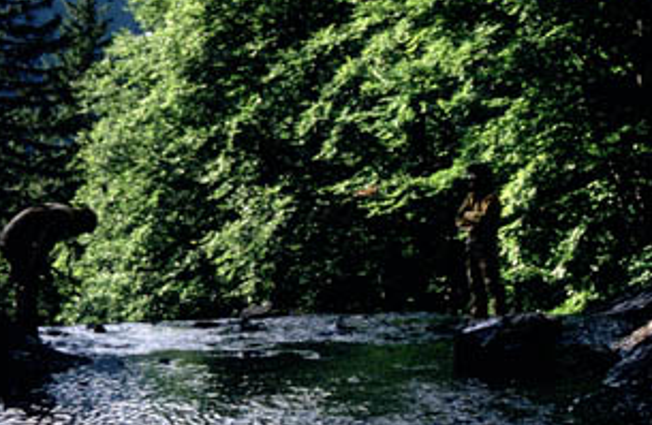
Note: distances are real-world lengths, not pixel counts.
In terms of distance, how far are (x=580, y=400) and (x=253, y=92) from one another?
15.5 meters

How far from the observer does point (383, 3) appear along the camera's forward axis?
583 inches

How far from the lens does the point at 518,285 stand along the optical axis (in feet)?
61.9

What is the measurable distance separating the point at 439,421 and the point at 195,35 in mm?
16204

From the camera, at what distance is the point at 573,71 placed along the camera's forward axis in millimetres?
12080

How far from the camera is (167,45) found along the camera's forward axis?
21547 mm

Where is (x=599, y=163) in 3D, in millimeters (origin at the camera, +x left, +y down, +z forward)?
(-4220, -746, 11936)

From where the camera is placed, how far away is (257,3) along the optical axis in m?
21.3

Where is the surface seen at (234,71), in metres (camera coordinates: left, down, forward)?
(2.46, -3.81, 21.52)

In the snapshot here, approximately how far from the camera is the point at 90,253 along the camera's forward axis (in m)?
23.3

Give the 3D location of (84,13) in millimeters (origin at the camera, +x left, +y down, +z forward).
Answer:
(13808, -11477, 46560)

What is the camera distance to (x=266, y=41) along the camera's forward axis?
20.6 m

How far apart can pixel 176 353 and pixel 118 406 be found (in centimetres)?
416

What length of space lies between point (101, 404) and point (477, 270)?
7.61 meters

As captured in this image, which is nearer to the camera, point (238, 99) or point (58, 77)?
point (238, 99)

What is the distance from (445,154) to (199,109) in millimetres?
7550

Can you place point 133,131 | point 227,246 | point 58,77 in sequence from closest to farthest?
point 227,246, point 133,131, point 58,77

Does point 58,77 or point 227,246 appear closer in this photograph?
point 227,246

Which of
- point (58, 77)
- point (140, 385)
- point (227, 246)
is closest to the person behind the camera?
point (140, 385)

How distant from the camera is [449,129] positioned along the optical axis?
690 inches

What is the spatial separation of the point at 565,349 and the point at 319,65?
477 inches

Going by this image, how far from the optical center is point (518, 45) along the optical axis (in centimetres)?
1208
